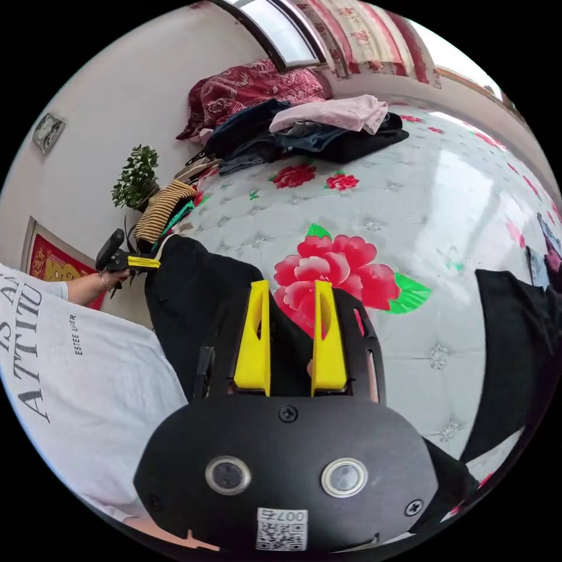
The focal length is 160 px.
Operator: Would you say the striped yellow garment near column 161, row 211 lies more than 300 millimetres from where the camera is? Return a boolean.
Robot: True
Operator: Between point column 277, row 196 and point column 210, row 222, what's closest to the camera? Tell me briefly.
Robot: Going with point column 277, row 196.
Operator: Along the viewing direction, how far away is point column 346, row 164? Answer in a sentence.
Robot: Point column 346, row 164 sits about 394 millimetres away.
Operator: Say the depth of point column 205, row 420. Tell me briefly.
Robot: Estimated at 41 millimetres.
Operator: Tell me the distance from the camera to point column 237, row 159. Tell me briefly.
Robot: Depth: 618 millimetres.
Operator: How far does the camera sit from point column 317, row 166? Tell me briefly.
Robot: Maybe 437 millimetres.
